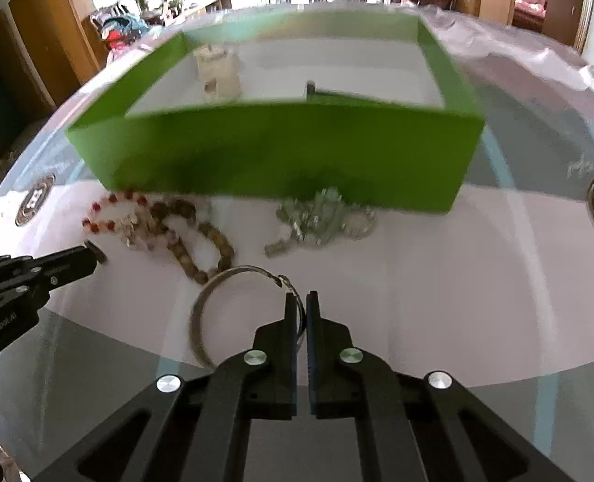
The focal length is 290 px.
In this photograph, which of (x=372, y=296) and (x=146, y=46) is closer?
(x=372, y=296)

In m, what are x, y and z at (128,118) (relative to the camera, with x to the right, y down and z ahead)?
(-0.099, -0.071, 0.134)

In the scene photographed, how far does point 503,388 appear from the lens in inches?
4.00

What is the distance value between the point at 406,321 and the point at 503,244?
83 mm

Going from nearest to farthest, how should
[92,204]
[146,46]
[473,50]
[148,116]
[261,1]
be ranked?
[148,116], [92,204], [473,50], [146,46], [261,1]

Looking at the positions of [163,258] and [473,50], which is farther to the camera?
[473,50]

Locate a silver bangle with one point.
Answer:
[214,307]

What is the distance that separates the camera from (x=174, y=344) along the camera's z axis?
13.8 centimetres

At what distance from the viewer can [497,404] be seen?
0.321 feet

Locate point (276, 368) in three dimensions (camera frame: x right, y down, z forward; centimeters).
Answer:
(-0.6, 3.8, 7.9)

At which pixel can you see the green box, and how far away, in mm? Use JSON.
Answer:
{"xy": [284, 149], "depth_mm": 140}

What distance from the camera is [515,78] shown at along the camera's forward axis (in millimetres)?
240

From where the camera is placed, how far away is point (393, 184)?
0.15 meters

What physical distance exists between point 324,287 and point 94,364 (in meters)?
0.15

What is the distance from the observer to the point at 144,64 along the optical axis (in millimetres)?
216

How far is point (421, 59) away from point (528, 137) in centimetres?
12.8

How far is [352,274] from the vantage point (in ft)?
0.49

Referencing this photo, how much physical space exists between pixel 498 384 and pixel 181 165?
0.22 meters

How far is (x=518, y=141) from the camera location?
0.618ft
